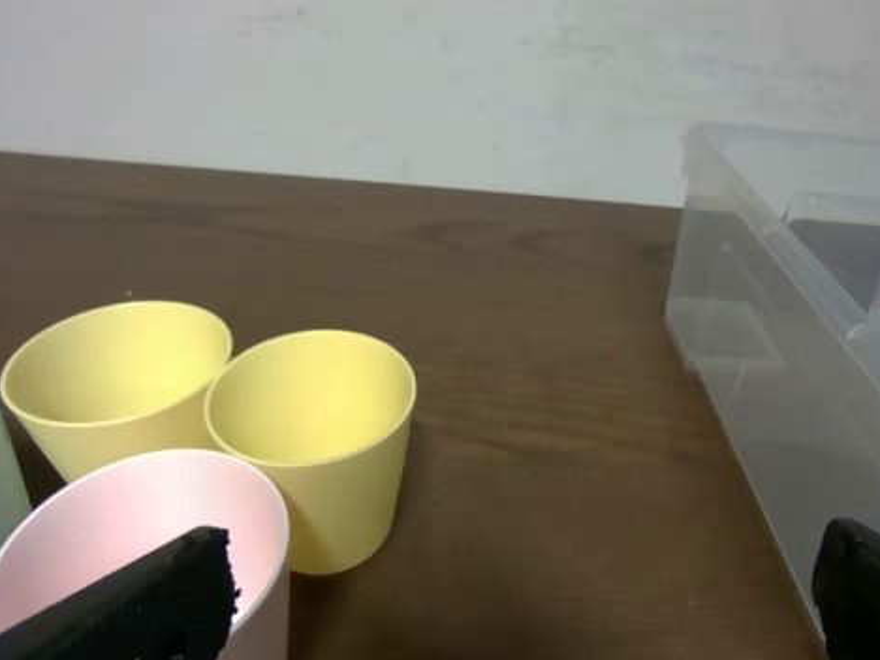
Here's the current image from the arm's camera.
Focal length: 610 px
Is the yellow cup seen at (313, 395) further left than the gripper is? Reply YES or NO.
YES.
How far away from the viewer does the yellow cup seen at (313, 395) sit in mm?
274 millimetres.
